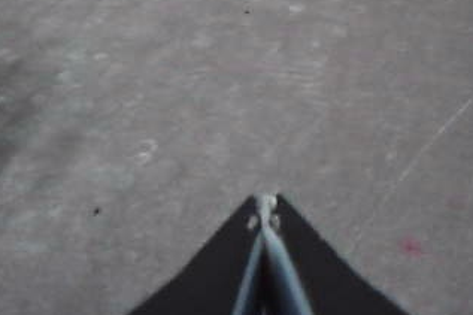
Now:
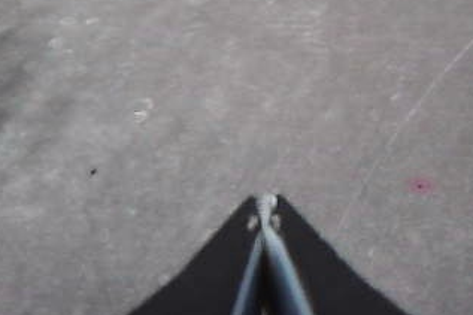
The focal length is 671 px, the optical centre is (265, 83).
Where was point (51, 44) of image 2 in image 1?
[60, 77]
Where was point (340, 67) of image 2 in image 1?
[339, 122]
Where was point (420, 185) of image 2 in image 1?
[410, 248]
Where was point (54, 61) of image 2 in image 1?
[62, 96]
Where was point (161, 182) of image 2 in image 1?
[162, 227]
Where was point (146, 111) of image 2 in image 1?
[150, 153]
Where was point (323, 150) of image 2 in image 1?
[319, 204]
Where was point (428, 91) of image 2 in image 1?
[422, 153]
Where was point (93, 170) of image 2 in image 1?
[96, 210]
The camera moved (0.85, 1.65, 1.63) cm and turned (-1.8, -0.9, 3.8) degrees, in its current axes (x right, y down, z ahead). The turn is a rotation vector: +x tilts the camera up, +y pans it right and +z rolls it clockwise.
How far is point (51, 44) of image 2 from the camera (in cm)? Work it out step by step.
In image 1: (60, 77)
Lens distortion: small
Corrected for the turn = (60, 77) rotated by (1.8, 0.9, -3.8) degrees = (71, 69)
Disparity in y = 69 - 44 = 25 px
Pixels from centre = 69 - 83 = -14 px
Depth = (focal length * move down - pixels from centre * move ahead) / disparity = (671 * 1.65 - (-14) * 1.63) / 25 = (1107.15 - (-22.82)) / 25 = 1129.97 / 25 = 45.2 cm
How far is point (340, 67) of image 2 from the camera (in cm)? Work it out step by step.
In image 1: (339, 122)
Lens distortion: small
Corrected for the turn = (339, 122) rotated by (1.8, 0.9, -3.8) degrees = (351, 96)
Disparity in y = 96 - 67 = 29 px
Pixels from centre = 96 - 83 = 13 px
Depth = (focal length * move down - pixels from centre * move ahead) / disparity = (671 * 1.65 - 13 * 1.63) / 29 = (1107.15 - 21.19) / 29 = 1085.96 / 29 = 37.4 cm
